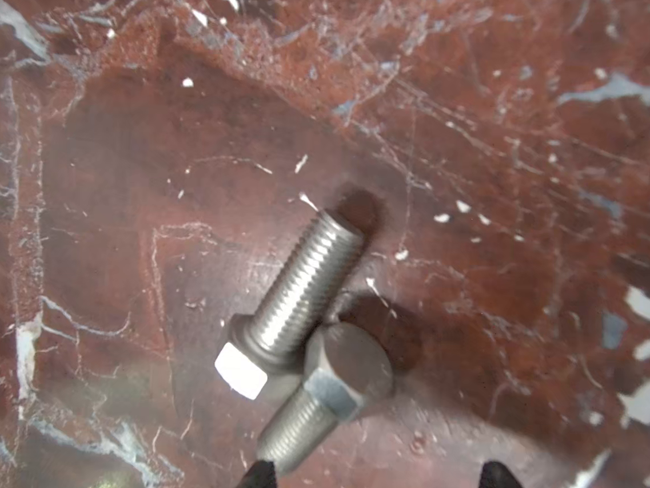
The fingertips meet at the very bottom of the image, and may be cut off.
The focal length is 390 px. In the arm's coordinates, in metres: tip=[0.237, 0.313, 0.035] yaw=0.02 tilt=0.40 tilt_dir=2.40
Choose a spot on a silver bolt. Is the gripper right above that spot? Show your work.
Silver bolt: pixel (334, 383)
Where the gripper would land: (401, 418)
Error right in the picture ≈ -0.012 m
Error up in the picture ≈ 0.022 m
Picture right, in the arm's axes = (cos(yaw), sin(yaw)) = (cos(0.02), sin(0.02)) = (1.000, 0.020)
Picture up, in the arm's axes = (-sin(yaw), cos(yaw)) = (-0.020, 1.000)
Move = error right × picture right + error up × picture up = -0.012 × (1.000, 0.020) + 0.022 × (-0.020, 1.000) = (-0.012, 0.022) m
Goal = tip + move = (0.237, 0.313) + (-0.012, 0.022) = (0.225, 0.335) m
Length of the move = √((-0.012)² + 0.022²) = 0.025 m
Lined up (within 0.02 m)? 0.025 ≥ 0.02, so no
